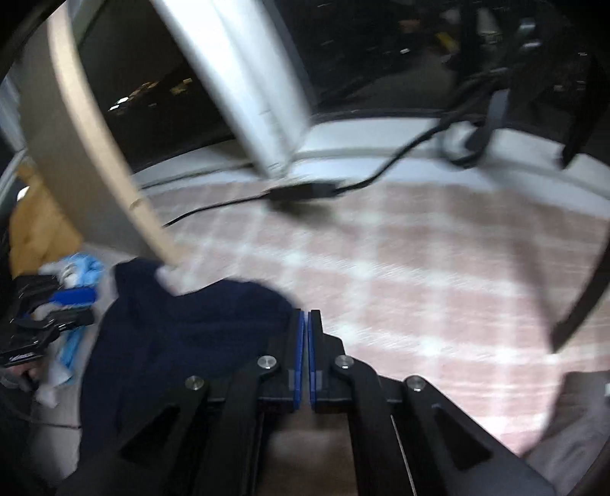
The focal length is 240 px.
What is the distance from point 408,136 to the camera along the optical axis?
205mm

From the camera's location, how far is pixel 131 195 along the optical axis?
16.0cm

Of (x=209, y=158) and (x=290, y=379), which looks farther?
(x=209, y=158)

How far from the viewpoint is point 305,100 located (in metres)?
0.228

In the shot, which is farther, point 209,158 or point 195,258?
point 209,158

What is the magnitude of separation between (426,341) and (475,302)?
0.042m

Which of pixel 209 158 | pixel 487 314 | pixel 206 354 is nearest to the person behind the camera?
pixel 487 314

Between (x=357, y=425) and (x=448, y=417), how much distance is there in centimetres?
2.9

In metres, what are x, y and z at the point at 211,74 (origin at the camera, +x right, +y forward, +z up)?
(-0.076, 0.140, 0.147)

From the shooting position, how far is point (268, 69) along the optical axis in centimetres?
17.2

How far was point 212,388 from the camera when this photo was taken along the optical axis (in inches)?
2.59

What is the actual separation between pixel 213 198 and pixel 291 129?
0.406ft

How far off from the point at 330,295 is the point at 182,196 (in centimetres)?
27.0

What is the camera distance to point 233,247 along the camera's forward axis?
0.695 feet

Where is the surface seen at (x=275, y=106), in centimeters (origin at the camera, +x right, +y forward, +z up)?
(-2.9, 19.6, 14.4)

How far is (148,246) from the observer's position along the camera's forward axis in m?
0.203

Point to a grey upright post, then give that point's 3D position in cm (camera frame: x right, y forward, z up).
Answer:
(244, 84), at (-5.3, 16.4, 15.1)

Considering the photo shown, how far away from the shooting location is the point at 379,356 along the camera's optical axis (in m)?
0.126
